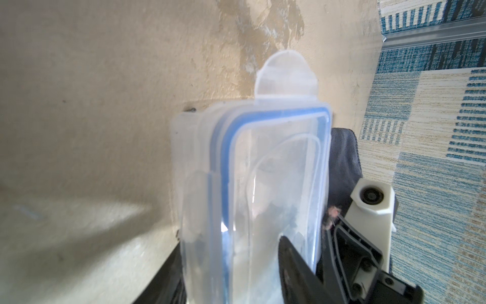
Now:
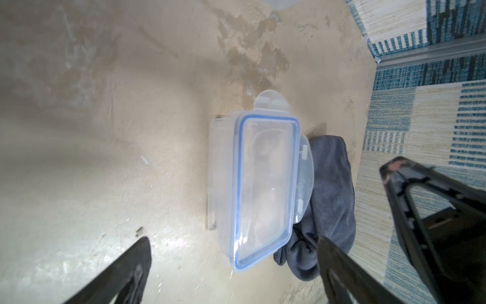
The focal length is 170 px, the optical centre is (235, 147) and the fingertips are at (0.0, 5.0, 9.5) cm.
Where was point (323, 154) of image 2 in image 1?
[334, 153]
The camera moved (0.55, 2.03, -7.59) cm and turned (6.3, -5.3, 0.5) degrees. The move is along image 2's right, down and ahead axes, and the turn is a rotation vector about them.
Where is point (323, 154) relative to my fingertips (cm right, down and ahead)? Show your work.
Same point in image 1: (334, 153)
Lens distortion: small
Corrected for the turn = (334, 153) rotated by (-6.3, 5.3, -0.5) degrees = (358, 172)
Shift in x = 358 - 323 = 35 px
Pixels from centre = 358 - 235 = 123 px
Depth = (focal length × move right - pixels from centre × move ahead) / shift = (170 × 0.55 - 123 × (-7.59)) / 35 = (93.5 - (-933.57)) / 35 = 1027.07 / 35 = 29.3 cm
Right of the camera ≈ 15.3 cm
Down from the camera ≈ 1.2 cm
From the fingertips = (right, down, depth) - fingertips = (15.3, 1.2, 29.3) - (0.0, 5.0, 9.5) = (15.3, -3.8, 19.8) cm
Between the fingers? no
